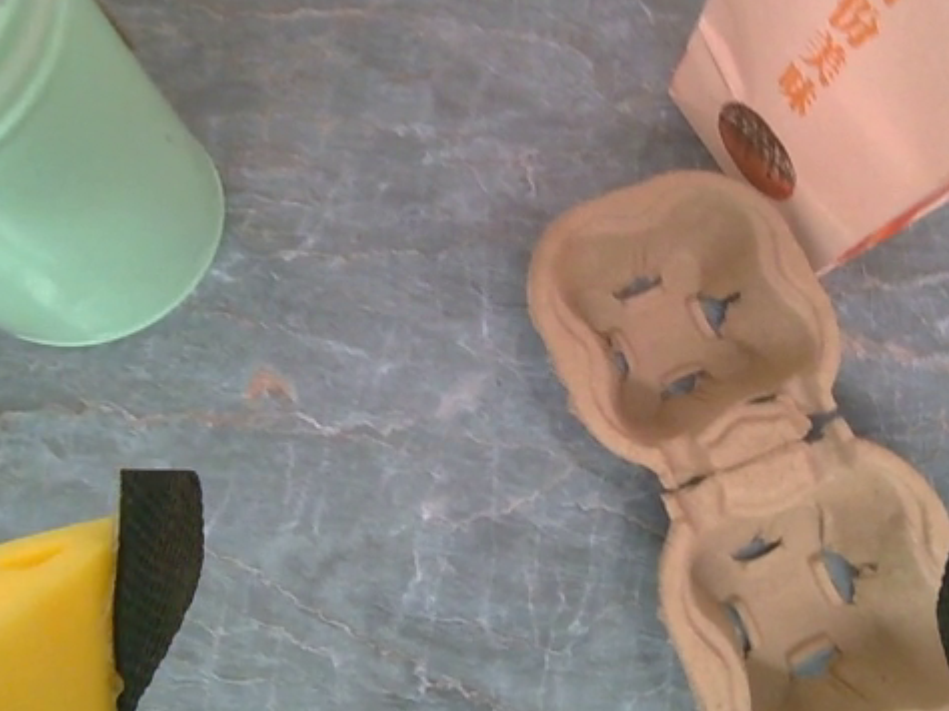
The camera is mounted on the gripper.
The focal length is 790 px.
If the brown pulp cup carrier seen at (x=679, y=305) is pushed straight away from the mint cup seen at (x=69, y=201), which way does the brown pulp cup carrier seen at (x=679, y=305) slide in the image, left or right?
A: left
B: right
B
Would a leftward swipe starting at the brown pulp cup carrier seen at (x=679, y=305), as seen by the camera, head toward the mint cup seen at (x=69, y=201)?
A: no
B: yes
B
